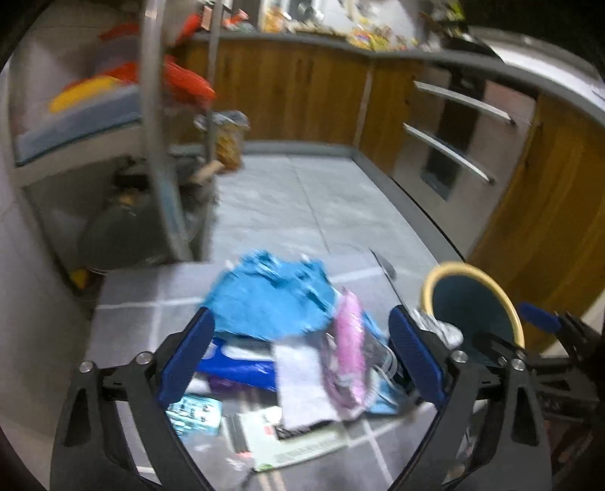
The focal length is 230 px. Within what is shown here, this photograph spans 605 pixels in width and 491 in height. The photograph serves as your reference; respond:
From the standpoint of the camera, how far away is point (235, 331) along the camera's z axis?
22.4 cm

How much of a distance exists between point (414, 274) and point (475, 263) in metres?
0.224

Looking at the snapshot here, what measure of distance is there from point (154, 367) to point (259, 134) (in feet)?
4.628

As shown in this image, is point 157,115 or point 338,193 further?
point 338,193

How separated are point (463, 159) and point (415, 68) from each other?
0.539 m

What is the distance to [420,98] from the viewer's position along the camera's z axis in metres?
0.749

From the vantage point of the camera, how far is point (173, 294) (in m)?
0.312

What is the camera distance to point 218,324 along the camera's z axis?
238mm

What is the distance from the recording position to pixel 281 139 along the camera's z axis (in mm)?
1313

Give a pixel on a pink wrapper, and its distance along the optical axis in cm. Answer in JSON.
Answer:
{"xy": [349, 358], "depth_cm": 18.5}

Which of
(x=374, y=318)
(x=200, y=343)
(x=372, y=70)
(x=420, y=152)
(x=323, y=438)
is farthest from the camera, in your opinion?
(x=372, y=70)

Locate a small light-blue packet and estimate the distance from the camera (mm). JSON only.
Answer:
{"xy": [194, 413], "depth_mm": 189}

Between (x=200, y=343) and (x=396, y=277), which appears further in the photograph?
(x=396, y=277)

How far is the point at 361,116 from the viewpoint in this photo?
1268 mm

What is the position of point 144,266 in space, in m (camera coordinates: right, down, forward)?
(-0.272, 0.034, 0.341)

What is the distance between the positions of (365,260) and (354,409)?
27.7cm

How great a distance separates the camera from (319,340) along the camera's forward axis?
231 millimetres

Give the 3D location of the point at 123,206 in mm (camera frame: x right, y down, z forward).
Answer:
(-372, -85, 379)

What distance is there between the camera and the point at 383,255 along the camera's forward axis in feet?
2.602

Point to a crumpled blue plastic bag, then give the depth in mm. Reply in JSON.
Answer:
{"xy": [264, 298], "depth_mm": 256}
